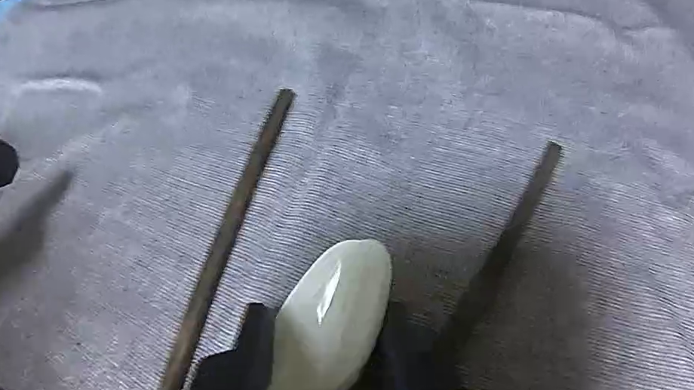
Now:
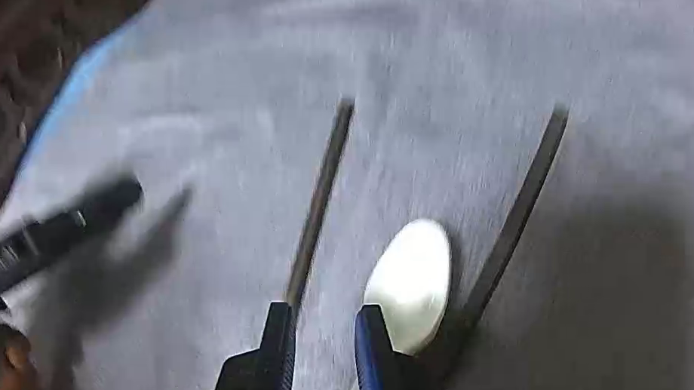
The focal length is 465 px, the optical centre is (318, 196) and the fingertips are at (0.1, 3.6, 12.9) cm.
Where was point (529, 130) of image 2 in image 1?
[510, 159]
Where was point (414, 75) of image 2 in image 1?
[374, 78]
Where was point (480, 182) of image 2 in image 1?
[446, 207]
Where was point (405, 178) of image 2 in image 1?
[353, 189]
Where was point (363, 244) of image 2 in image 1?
[291, 258]
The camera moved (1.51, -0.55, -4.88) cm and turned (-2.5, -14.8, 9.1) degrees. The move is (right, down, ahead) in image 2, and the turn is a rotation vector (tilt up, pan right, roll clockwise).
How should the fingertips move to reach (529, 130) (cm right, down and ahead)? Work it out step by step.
Same point in image 1: (510, 159)
Lens distortion: large, but it mostly cancels out here
With the camera's turn undone = (510, 159) rotated by (2.5, 14.8, -9.1) degrees = (661, 85)
Disparity in x = 661 - 529 = 132 px
Pixels from centre = 661 - 318 = 343 px
Depth = (focal length * move right - pixels from centre * move ahead) / disparity = (465 * 1.51 - 343 * (-4.88)) / 132 = (702.15 - (-1673.84)) / 132 = 2375.99 / 132 = 18.0 cm
Right of the camera ≈ 8.9 cm
Down from the camera ≈ -2.8 cm
Offset = (right, down, depth) - fingertips = (8.9, -2.8, 18.0) - (0.1, 3.6, 12.9) = (8.8, -6.4, 5.1) cm
Between the fingers? no
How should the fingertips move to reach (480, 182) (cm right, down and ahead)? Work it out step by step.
Same point in image 1: (446, 207)
Lens distortion: small
With the camera's turn undone = (446, 207) rotated by (2.5, 14.8, -9.1) degrees = (587, 154)
Disparity in x = 587 - 480 = 107 px
Pixels from centre = 587 - 318 = 269 px
Depth = (focal length * move right - pixels from centre * move ahead) / disparity = (465 * 1.51 - 269 * (-4.88)) / 107 = (702.15 - (-1312.72)) / 107 = 2014.87 / 107 = 18.8 cm
Right of the camera ≈ 6.8 cm
Down from the camera ≈ -0.6 cm
Offset = (right, down, depth) - fingertips = (6.8, -0.6, 18.8) - (0.1, 3.6, 12.9) = (6.7, -4.2, 5.9) cm
Between the fingers? no
